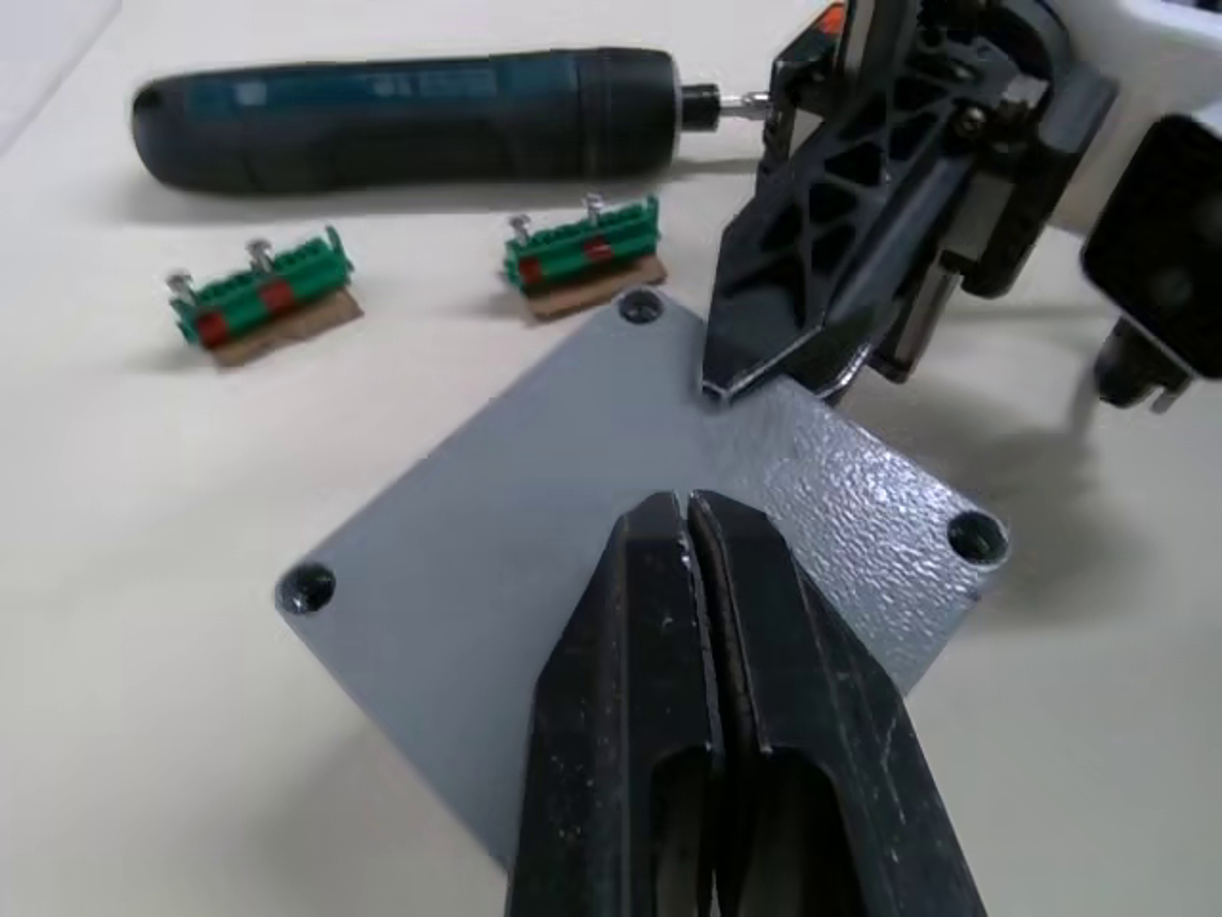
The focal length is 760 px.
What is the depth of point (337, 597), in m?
0.098
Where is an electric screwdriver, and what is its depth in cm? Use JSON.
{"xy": [600, 113], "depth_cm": 23.2}
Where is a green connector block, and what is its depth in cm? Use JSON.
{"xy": [569, 249], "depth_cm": 21.4}
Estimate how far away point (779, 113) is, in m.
0.179
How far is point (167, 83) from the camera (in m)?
0.230
